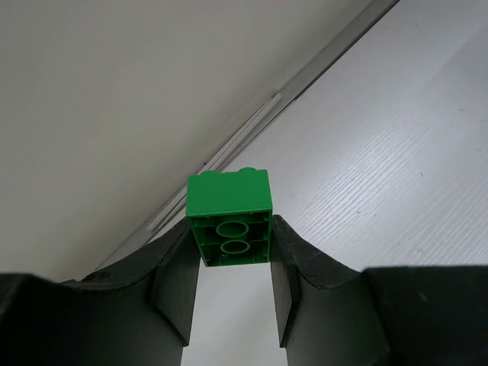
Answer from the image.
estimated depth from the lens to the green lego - 0.107 m
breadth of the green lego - 0.031 m
